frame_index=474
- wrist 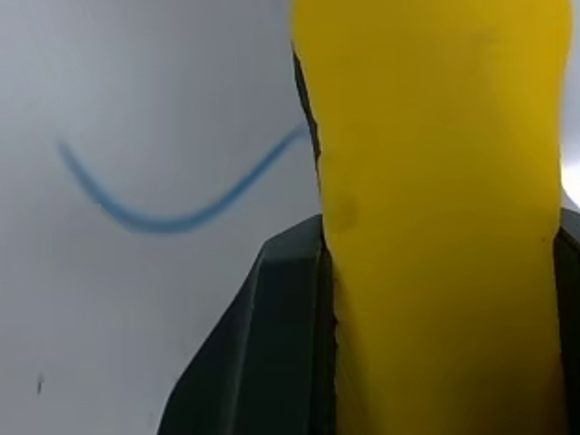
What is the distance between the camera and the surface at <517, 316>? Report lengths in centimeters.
8.0 centimeters.
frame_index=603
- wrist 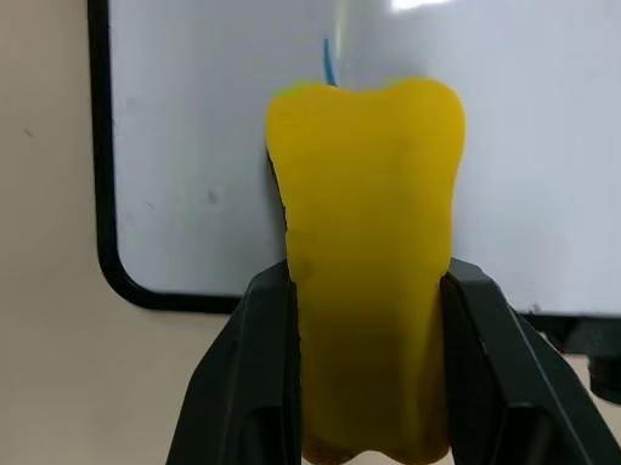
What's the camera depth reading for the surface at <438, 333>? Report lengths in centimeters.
8.1 centimeters.
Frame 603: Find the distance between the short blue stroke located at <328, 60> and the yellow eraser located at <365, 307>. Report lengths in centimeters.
5.2 centimeters.
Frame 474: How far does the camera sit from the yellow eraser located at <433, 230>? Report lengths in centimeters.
8.2 centimeters.
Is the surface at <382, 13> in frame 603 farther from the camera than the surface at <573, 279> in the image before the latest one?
Yes.
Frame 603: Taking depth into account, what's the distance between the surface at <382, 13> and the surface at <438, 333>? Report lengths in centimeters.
6.4 centimeters.
